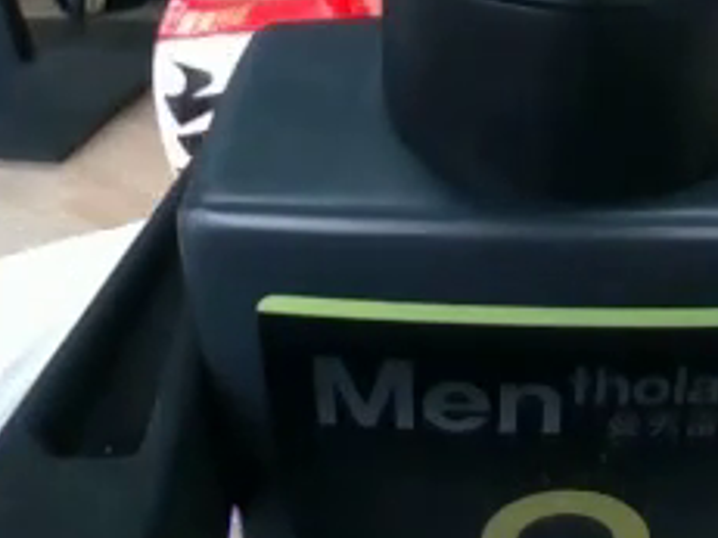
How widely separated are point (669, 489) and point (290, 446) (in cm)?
3.5

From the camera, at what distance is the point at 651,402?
0.283ft

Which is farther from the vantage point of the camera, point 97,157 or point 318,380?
point 97,157

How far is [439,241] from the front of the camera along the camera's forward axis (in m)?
0.082

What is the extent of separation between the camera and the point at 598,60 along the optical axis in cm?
7.4

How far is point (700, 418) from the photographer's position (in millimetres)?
87

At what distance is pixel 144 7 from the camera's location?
2.217ft

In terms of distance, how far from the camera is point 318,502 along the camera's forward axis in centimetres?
9.8

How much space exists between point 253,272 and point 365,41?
0.035 m

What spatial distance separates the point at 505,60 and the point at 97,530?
1.80 inches

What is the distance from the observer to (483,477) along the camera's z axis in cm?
9.3

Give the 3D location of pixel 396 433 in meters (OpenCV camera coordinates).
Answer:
(0.004, 0.014, 0.091)

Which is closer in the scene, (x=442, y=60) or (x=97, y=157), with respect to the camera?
(x=442, y=60)

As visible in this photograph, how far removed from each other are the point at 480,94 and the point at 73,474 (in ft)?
0.142

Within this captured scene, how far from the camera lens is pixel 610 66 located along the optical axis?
7.4cm

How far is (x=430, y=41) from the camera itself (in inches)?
3.16

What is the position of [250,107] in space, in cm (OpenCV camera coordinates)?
(-1.0, -1.6, 9.8)

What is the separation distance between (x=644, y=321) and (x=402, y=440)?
2.4 cm

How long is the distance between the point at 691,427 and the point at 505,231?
0.082 ft

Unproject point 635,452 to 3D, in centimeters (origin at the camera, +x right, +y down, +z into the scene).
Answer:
(2.5, 1.6, 8.9)
